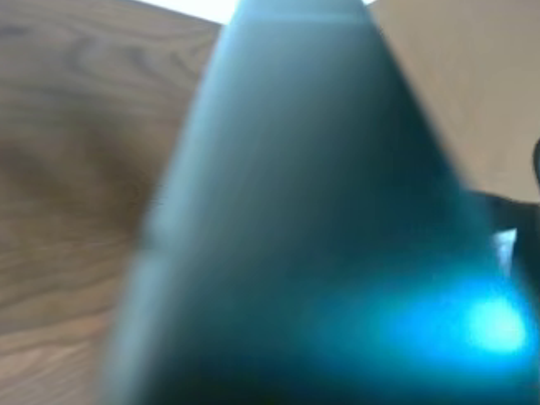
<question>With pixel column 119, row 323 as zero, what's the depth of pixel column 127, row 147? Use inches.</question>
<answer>3.2 in</answer>
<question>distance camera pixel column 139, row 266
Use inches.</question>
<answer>20.2 in</answer>
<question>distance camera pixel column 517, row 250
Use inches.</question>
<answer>9.4 in</answer>
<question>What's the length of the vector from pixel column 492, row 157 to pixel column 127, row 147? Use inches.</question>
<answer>23.5 in</answer>
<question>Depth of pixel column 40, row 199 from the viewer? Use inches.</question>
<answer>17.7 in</answer>
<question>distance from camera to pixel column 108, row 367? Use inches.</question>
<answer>17.6 in</answer>
